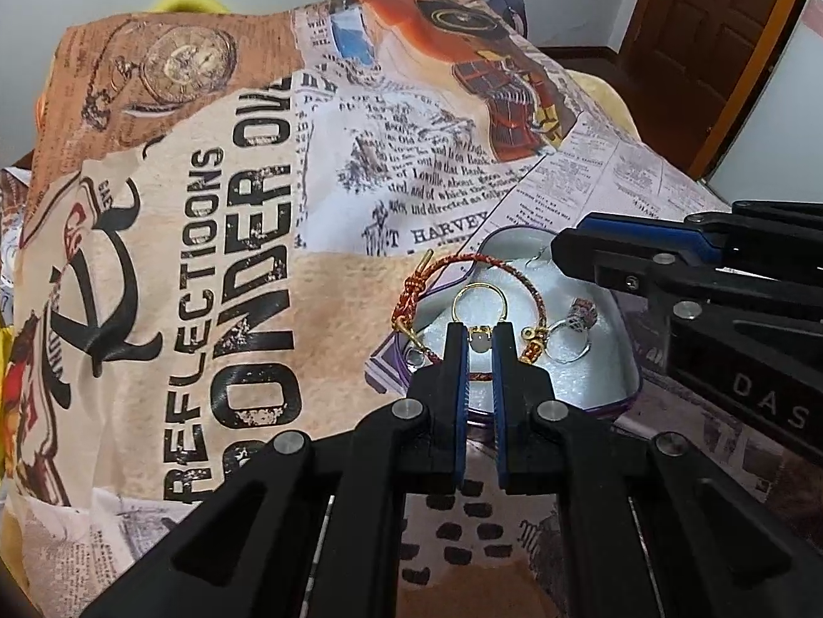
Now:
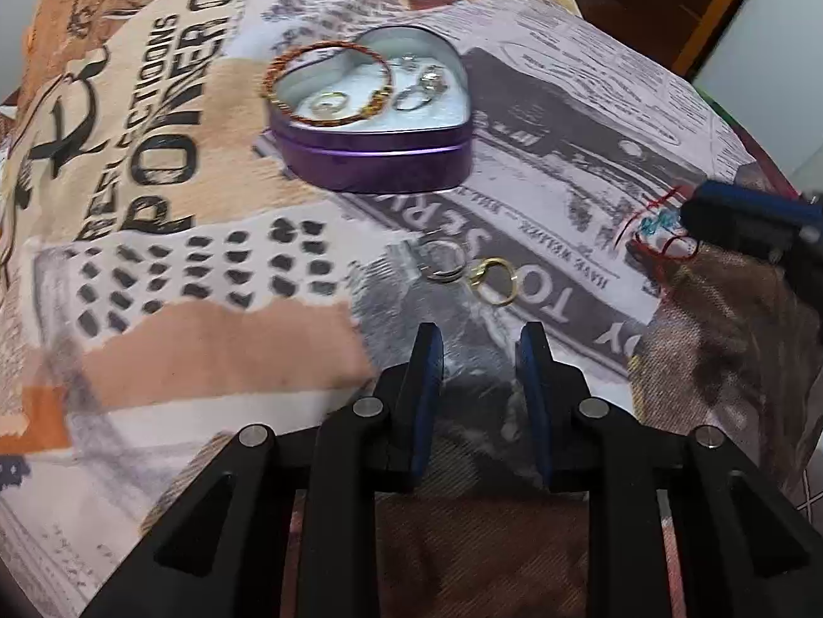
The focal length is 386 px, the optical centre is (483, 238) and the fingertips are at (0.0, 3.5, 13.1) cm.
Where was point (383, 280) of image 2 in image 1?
[555, 535]
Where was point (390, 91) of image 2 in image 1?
[543, 333]
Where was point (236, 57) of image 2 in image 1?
[322, 249]
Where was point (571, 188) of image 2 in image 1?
[707, 412]
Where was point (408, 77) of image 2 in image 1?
[553, 309]
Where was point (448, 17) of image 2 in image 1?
[545, 179]
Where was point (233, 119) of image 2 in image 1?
[332, 336]
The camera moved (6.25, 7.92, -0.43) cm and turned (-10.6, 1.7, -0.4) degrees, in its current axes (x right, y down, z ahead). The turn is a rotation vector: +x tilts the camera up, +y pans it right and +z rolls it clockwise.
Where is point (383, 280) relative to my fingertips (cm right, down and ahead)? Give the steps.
In image 1: (555, 535)
Lens distortion: too large to triangulate
Estimated depth ≈ 14.4 cm
Right of the camera = (x - centre x) · depth / focal length = (383 - 483) · 14.4 / 386 = -3.7 cm
Down from the camera = (y - centre y) · depth / focal length = (280 - 238) · 14.4 / 386 = 1.6 cm
From the fingertips = (right, down, depth) - fingertips = (-3.7, 1.6, 14.4) - (0.0, 3.5, 13.1) = (-3.7, -1.9, 1.3) cm
Would closing now pinch that exact spot? no
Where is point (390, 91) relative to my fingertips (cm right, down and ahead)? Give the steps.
In image 1: (543, 333)
Lens distortion: too large to triangulate
Estimated depth ≈ 16.9 cm
Right of the camera ≈ -4.4 cm
Down from the camera ≈ -6.9 cm
From the fingertips = (right, down, depth) - fingertips = (-4.4, -6.9, 16.9) - (0.0, 3.5, 13.1) = (-4.4, -10.4, 3.8) cm
Would closing now pinch that exact spot? no
